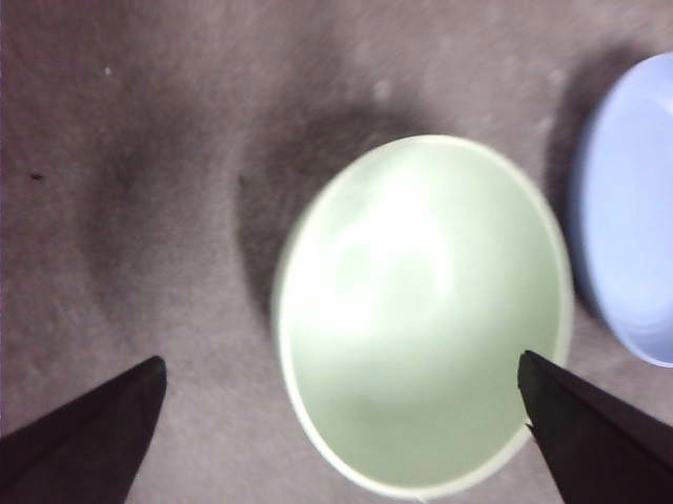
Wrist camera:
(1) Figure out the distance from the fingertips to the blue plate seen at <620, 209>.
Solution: approximately 10.3 inches
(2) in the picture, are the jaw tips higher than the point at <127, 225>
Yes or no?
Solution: no
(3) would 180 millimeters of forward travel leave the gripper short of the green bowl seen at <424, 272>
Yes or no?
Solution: no
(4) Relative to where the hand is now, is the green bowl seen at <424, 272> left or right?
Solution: right
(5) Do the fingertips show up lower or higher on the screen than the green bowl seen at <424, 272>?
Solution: lower
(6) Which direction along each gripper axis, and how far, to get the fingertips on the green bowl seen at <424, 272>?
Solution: 1.6 inches to the right, 1.0 inches down, 4.8 inches forward
